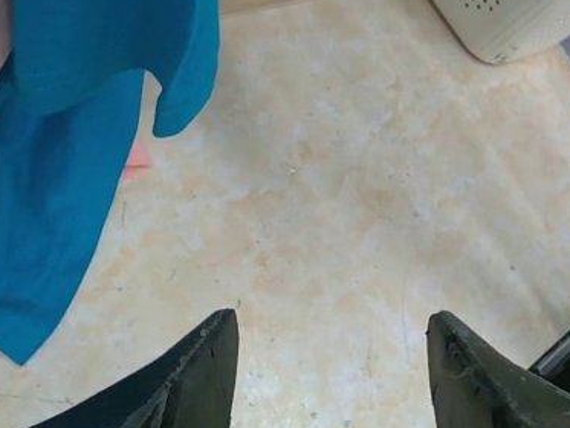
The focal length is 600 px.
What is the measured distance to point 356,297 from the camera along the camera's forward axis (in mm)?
498

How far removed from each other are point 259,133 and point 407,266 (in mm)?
175

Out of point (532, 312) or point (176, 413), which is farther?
point (532, 312)

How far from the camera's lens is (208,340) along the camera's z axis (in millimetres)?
121

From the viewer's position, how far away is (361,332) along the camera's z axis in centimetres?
48.8

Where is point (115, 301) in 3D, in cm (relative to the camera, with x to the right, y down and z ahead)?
(-11.7, 6.2, 42.2)

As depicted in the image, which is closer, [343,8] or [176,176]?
[176,176]

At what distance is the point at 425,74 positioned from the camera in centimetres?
62.9

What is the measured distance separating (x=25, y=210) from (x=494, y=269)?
0.41 meters

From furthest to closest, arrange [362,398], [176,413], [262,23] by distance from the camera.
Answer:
[262,23] → [362,398] → [176,413]

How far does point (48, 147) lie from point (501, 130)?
46.1 centimetres

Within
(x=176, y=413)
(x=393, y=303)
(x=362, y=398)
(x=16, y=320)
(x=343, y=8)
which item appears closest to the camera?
(x=176, y=413)

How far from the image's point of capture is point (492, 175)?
61.4cm

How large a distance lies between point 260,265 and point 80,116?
169 millimetres

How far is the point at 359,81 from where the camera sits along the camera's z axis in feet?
1.93

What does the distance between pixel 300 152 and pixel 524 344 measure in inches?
11.09

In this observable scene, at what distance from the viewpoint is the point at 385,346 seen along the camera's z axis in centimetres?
49.1

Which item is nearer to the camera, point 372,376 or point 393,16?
point 372,376

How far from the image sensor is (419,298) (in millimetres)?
522

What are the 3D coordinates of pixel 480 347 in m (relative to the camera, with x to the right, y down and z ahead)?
(0.037, 0.026, 0.110)

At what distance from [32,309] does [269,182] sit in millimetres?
207

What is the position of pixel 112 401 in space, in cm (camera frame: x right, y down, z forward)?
(-2.7, 2.9, 9.2)

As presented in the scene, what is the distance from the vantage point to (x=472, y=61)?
666 millimetres
